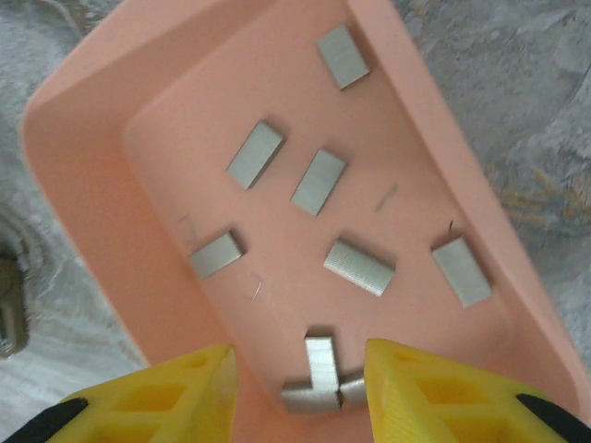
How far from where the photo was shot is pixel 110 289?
0.135 metres

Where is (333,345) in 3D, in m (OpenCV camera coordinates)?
(0.017, 0.055, 0.161)

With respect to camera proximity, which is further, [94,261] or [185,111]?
[185,111]

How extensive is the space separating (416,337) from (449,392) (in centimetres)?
8.4

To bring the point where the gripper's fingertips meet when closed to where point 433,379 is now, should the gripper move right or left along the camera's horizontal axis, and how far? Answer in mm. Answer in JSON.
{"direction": "right", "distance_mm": 26}

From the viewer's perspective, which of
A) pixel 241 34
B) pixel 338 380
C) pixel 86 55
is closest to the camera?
pixel 86 55

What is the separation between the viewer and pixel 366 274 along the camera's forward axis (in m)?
0.148

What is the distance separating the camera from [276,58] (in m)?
0.141

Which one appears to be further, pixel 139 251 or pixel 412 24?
pixel 139 251

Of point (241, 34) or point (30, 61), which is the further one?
point (30, 61)

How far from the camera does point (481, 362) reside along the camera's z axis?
146 mm

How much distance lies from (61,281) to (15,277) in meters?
0.028

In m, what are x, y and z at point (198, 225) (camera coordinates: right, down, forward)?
(-0.046, 0.002, 0.168)

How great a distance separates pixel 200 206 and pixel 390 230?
84 millimetres

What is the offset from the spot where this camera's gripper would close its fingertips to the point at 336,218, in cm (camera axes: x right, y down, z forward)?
(1.5, -3.7, 5.6)

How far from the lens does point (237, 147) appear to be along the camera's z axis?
154mm

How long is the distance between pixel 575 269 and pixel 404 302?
0.207 ft

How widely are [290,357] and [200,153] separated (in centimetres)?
10.3

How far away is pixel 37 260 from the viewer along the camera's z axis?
0.198 m

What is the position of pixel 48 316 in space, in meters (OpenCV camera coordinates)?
(-0.143, 0.054, 0.206)

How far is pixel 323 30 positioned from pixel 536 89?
0.254ft

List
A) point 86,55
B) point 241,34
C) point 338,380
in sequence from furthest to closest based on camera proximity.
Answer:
1. point 338,380
2. point 241,34
3. point 86,55

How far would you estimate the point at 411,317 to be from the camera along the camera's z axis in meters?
0.151

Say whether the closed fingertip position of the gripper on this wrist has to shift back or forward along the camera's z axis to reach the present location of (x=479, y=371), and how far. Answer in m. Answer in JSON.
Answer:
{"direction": "back", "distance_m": 0.022}

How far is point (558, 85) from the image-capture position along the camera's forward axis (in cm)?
12.0

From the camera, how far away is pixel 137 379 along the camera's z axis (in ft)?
0.235

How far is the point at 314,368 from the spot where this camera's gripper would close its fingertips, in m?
0.077
